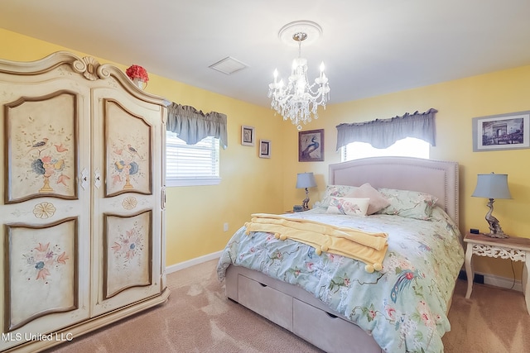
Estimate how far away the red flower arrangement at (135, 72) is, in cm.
209.4
